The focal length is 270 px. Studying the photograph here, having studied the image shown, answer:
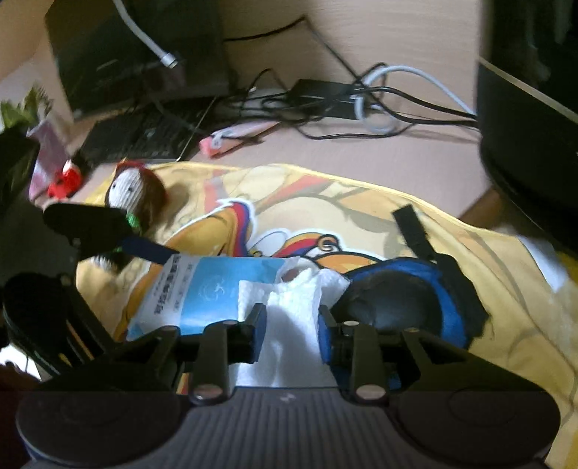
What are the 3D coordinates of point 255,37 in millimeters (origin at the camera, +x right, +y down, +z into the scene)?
(-56, -332, 380)

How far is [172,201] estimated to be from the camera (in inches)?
12.71

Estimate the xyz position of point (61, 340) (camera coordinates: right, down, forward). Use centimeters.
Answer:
(-11.3, 5.1, 9.5)

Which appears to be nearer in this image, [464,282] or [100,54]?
[464,282]

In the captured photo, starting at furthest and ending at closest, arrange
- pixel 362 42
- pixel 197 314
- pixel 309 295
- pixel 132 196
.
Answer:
pixel 362 42 > pixel 132 196 > pixel 197 314 > pixel 309 295

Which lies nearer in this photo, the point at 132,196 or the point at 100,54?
the point at 132,196

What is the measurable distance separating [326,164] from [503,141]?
0.20 metres

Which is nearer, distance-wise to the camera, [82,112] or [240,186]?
[240,186]

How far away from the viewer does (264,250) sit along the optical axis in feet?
0.79

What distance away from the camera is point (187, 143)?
15.25 inches

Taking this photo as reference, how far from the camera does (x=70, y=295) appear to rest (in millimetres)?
120

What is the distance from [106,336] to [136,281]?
0.14m

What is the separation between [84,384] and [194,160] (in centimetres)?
38.3

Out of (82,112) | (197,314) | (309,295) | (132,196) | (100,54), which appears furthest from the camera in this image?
(82,112)

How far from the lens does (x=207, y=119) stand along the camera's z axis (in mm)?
418

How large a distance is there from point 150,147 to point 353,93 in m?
0.32

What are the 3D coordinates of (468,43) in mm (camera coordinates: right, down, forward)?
(227, -246, 233)

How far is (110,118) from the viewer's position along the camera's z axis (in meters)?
0.52

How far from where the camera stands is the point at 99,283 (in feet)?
0.83

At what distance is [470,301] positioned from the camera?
154 mm

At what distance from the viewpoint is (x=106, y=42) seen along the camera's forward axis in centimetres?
33.8

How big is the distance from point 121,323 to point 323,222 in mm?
212

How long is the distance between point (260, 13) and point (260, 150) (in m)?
0.24
